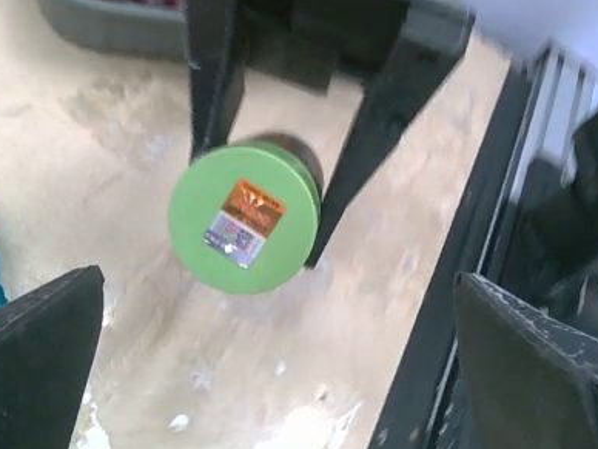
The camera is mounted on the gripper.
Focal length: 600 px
How far must the arm move sideways so the gripper is aligned with the fruit tray at pixel x=125, y=28, in metres?

left 0.12 m

Forward gap along the tool axis between gripper tips and the fruit tray at pixel x=125, y=28, in metres?

0.29 m

